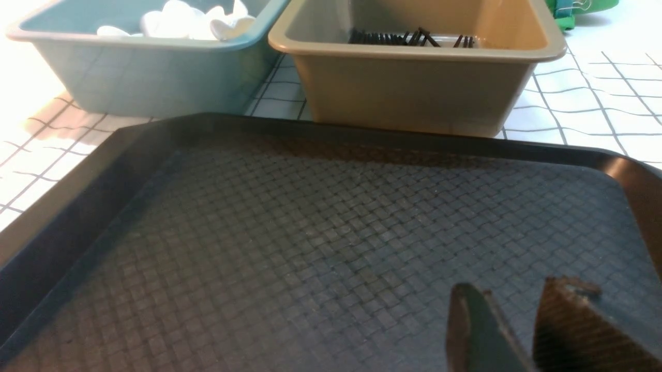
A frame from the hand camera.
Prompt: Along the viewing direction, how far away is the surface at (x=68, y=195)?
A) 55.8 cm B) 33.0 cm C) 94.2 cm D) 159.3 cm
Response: B

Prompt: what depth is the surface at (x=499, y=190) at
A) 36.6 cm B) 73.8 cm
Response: A

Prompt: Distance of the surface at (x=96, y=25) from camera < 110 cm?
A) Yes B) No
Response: A

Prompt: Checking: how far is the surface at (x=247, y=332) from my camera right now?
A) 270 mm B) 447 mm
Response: A

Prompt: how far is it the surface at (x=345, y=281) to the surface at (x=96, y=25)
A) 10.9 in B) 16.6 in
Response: B

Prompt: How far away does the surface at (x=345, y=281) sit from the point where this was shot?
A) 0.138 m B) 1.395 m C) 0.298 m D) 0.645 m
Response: C

